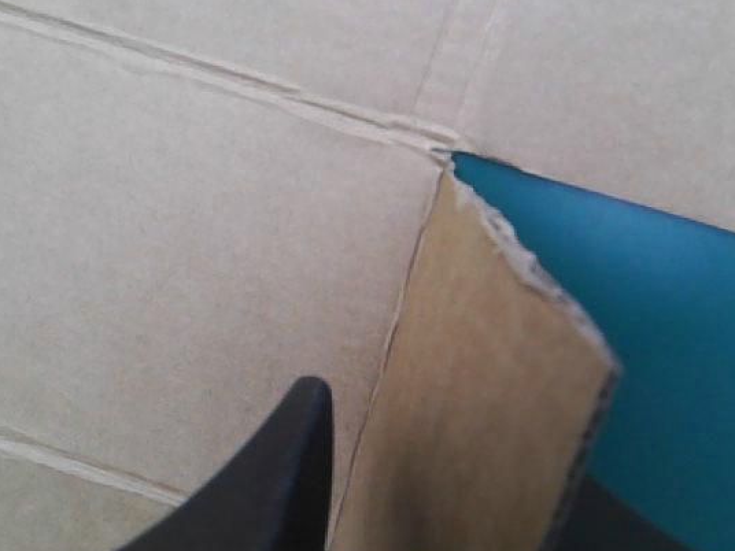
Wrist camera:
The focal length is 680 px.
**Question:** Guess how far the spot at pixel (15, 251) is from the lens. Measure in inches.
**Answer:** about 6.4in

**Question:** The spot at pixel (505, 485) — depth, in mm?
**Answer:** about 86mm

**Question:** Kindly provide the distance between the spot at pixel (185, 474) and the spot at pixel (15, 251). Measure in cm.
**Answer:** about 6.6cm

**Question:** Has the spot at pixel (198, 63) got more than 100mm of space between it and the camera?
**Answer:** yes

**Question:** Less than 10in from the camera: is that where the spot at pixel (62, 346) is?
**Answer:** yes

